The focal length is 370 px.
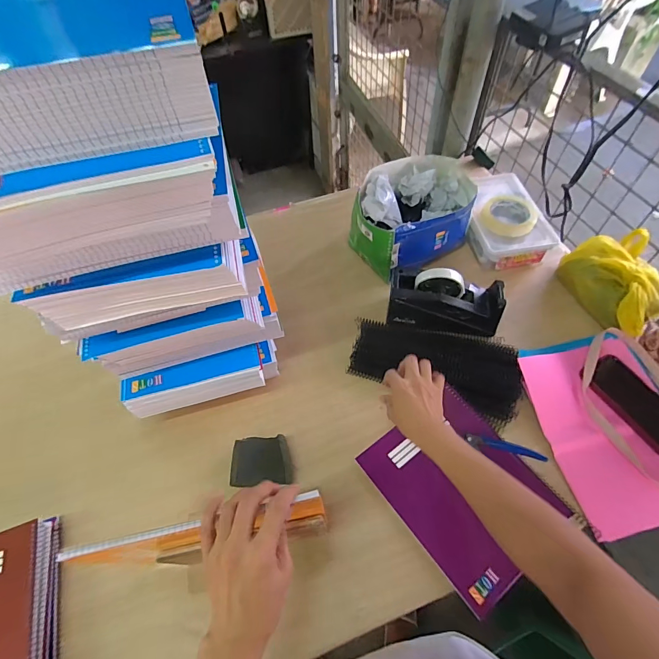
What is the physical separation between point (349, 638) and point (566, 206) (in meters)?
0.880

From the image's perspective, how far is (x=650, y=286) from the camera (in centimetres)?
64.9

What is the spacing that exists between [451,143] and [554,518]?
0.985 metres

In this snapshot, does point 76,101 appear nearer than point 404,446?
Yes

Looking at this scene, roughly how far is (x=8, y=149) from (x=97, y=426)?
49.1cm

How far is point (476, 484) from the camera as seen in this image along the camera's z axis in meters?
0.423

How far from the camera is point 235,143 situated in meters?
2.465

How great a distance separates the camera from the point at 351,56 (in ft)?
5.513

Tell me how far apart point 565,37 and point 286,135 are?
2113 millimetres

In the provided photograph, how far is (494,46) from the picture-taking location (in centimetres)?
85.5

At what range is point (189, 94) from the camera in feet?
0.853

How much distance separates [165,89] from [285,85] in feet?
7.928

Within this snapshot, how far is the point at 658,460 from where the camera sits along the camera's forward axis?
584 millimetres

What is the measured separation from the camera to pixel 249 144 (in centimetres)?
249.6

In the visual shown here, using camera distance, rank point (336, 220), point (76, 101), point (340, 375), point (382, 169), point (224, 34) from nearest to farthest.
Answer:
1. point (76, 101)
2. point (340, 375)
3. point (382, 169)
4. point (336, 220)
5. point (224, 34)

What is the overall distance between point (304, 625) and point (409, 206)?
76.4 cm

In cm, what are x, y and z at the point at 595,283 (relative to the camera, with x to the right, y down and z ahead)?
(49.2, -8.5, 68.9)

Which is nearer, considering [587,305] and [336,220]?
[587,305]

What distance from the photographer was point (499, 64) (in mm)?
896

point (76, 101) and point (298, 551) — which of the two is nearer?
point (76, 101)

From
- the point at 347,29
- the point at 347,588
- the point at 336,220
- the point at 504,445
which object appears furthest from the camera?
the point at 347,29

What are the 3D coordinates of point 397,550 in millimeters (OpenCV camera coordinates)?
(96, 310, 523)

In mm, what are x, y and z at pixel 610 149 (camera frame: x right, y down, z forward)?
(533, -341, 707)
